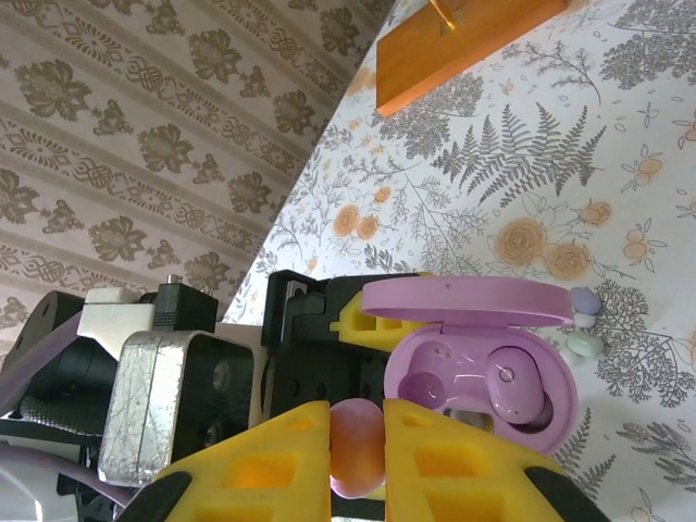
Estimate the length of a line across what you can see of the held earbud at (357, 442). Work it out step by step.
Real size ~ 2.0 cm
Opposite edges: (357, 398), (357, 498)
Size in pixels = 498 - 398 = 100 px
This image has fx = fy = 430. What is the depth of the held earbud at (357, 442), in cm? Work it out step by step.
Distance from the camera = focal length * real size / size in pixels = 430 * 2.0 / 100 = 8.6 cm
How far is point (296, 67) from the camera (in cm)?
63.1
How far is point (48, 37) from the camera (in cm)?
46.9
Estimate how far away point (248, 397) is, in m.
0.14
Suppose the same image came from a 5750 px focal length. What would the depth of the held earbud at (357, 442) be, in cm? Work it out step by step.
Distance from the camera = focal length * real size / size in pixels = 5750 * 2.0 / 100 = 115.0 cm
